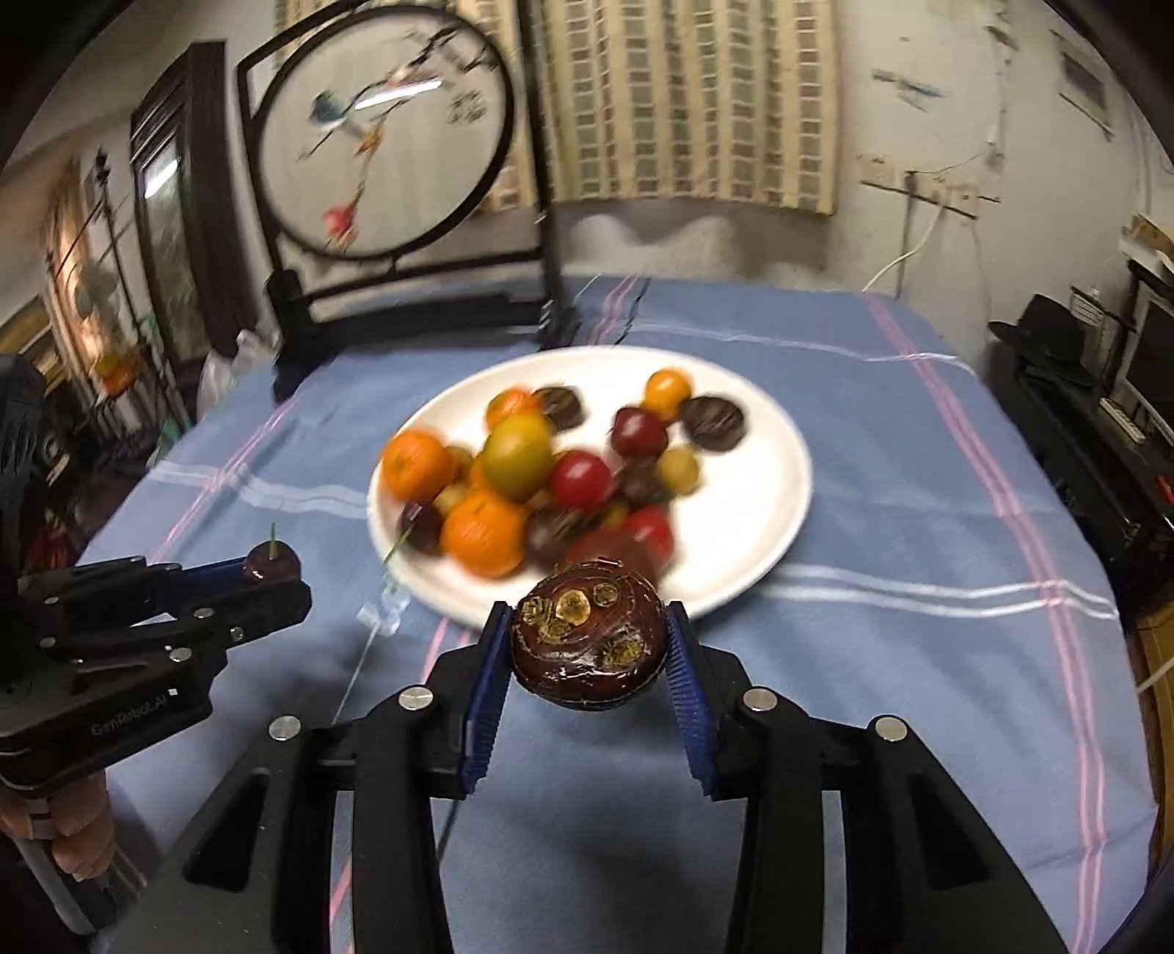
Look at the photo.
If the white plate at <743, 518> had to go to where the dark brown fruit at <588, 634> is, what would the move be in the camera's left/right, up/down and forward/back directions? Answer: 8.5 centimetres to the left, 2.2 centimetres down, 13.4 centimetres back
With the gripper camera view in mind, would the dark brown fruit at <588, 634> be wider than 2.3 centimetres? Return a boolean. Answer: true
